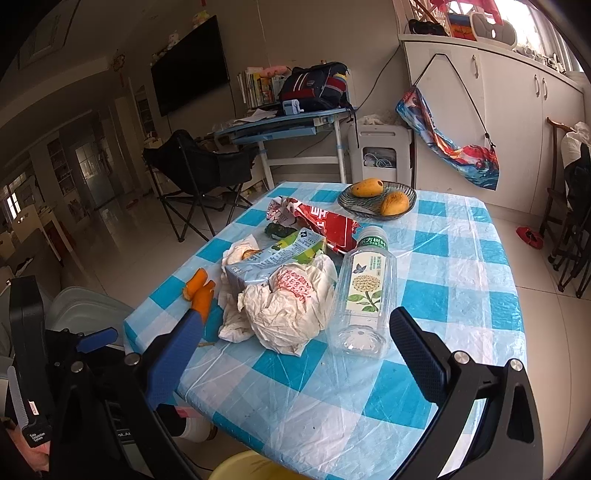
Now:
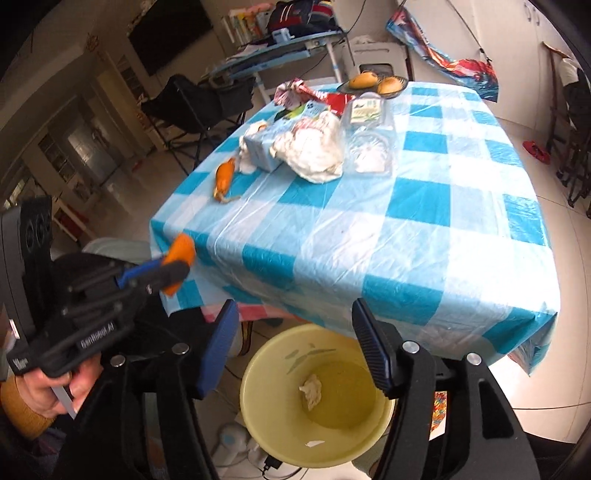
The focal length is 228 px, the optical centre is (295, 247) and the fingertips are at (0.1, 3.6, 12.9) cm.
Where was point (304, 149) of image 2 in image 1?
[275, 322]
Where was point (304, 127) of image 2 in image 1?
[286, 288]
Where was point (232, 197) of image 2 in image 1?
[206, 341]
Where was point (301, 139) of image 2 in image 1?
[276, 307]
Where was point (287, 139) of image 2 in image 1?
[262, 299]
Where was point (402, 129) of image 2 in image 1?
[402, 276]
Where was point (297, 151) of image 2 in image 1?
[266, 323]
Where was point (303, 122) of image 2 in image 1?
[289, 276]
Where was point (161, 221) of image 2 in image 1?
[134, 331]
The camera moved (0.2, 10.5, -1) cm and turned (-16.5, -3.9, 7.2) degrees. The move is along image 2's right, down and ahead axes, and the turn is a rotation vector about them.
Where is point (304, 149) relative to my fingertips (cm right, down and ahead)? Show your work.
In image 1: (275, 322)
Lens distortion: too large to triangulate
Depth: about 20.7 cm
Right of the camera: about 0.8 cm
Down from the camera: about -9.6 cm
Offset = (right, down, depth) - fingertips = (0.8, -9.6, 20.7) - (0.1, 3.6, 12.9) = (0.7, -13.2, 7.8) cm
Between the fingers? no
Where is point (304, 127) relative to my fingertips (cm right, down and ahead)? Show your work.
In image 1: (286, 288)
Lens distortion: too large to triangulate
Depth: about 21.5 cm
Right of the camera: about 1.0 cm
Down from the camera: about -12.6 cm
Offset = (right, down, depth) - fingertips = (1.0, -12.6, 21.5) - (0.1, 3.6, 12.9) = (0.9, -16.2, 8.6) cm
Between the fingers? no
